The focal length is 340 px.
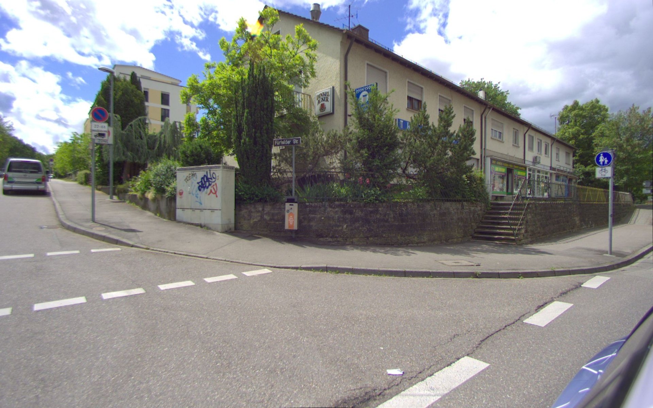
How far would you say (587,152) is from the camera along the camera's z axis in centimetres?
4334

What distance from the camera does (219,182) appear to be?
377 inches

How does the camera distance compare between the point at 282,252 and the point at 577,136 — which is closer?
the point at 282,252

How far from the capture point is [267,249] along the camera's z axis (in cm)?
787

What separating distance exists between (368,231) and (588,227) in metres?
15.9

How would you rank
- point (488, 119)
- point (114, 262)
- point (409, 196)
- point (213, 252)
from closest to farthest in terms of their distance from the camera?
point (114, 262)
point (213, 252)
point (409, 196)
point (488, 119)

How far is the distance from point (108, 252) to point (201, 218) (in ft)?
10.5

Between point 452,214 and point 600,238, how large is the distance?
721cm

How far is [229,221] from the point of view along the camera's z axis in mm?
9447

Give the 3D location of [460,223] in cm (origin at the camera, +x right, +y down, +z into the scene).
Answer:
(492, 79, 1197)

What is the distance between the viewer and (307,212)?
9.75 m

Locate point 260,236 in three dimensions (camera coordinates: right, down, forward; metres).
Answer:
(-1.68, 0.94, 9.17)

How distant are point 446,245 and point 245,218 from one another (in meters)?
6.09

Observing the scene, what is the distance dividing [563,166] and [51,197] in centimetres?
4488

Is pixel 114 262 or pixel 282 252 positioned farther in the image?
pixel 282 252

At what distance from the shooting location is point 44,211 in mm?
12036

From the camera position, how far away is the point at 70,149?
163ft

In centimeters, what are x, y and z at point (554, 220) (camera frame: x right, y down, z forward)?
(1009, 84, 1465)

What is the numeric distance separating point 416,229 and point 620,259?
514 cm

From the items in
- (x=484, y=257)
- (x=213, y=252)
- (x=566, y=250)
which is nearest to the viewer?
(x=213, y=252)

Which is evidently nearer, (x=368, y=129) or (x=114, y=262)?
(x=114, y=262)

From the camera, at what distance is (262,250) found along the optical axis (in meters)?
7.77

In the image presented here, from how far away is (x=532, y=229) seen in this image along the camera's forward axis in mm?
12448
